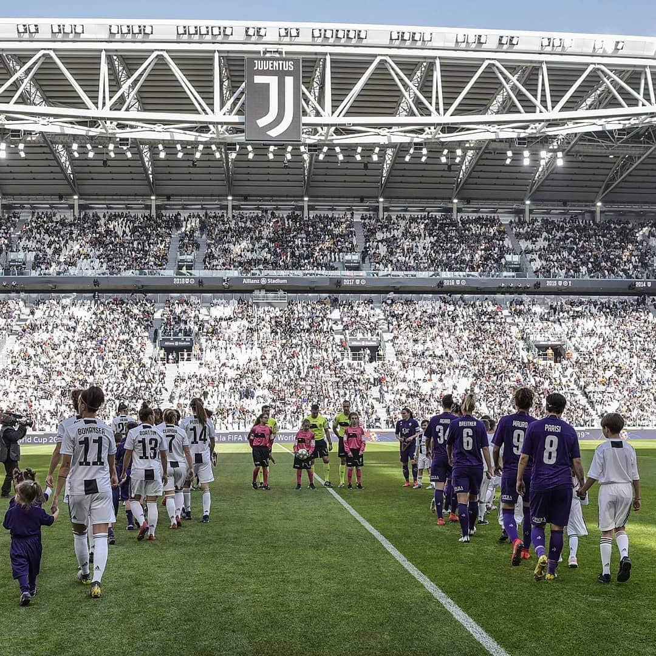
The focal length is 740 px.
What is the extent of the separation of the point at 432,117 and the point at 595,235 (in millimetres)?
28698

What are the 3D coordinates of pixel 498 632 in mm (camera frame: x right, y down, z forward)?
(1384, 2470, 6020)

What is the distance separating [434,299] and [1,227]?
29.5 metres

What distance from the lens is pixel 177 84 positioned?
122 ft

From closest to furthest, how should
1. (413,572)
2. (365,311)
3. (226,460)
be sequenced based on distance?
1. (413,572)
2. (226,460)
3. (365,311)

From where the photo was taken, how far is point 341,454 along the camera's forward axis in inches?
631

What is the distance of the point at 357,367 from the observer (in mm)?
42125

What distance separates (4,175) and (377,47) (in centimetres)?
2862

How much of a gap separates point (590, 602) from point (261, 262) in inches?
1687

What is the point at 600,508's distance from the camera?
757 centimetres

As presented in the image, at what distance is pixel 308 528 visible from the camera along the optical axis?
36.4ft

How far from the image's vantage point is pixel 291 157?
141 ft

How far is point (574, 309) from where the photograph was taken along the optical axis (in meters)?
48.4

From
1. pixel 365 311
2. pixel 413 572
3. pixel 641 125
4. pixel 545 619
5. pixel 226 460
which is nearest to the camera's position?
pixel 545 619

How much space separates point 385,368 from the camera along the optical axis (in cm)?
4225

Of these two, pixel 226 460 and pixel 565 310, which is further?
pixel 565 310

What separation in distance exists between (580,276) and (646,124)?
1784 centimetres

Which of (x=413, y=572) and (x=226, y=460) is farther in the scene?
(x=226, y=460)

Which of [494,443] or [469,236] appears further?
[469,236]

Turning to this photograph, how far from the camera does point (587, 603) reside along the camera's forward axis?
6844mm

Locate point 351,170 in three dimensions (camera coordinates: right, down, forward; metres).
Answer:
(1.55, -10.21, 48.00)

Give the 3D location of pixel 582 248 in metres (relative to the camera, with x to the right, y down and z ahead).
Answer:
(17.79, -5.58, 51.72)

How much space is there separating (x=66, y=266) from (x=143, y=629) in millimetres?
44687
